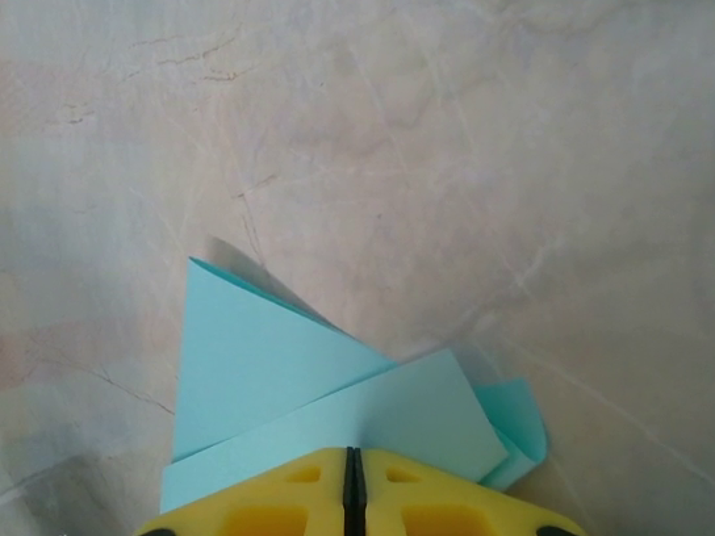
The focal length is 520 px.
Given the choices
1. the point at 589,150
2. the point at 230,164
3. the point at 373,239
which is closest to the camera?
the point at 589,150

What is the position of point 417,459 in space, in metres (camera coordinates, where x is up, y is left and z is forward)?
(-0.031, -0.010, 0.083)

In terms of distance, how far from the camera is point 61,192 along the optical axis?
0.17m

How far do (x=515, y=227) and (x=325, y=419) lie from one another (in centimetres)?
5.1

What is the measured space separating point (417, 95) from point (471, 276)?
0.092 feet

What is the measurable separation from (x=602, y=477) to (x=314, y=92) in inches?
2.91

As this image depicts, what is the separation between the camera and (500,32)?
0.07 metres

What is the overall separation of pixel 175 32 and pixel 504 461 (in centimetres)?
10.9

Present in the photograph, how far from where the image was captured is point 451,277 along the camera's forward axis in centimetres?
7.8

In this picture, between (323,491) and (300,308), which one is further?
(300,308)

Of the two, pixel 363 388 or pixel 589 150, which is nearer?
pixel 589 150

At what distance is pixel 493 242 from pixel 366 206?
0.076 ft

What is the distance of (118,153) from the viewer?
5.42 inches

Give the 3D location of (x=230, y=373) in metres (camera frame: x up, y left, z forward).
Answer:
(-0.024, 0.029, 0.116)

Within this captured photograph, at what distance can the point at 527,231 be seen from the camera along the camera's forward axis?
0.07 meters

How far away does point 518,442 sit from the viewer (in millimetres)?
74

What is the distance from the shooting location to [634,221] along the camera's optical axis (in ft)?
0.20

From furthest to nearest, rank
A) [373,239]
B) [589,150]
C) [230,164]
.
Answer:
[230,164], [373,239], [589,150]

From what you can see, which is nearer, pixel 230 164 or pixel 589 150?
pixel 589 150

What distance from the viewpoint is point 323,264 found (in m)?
0.09

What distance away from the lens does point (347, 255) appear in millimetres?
90

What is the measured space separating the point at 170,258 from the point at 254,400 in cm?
4.3

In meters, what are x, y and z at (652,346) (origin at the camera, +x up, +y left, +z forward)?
(-0.009, -0.035, 0.061)
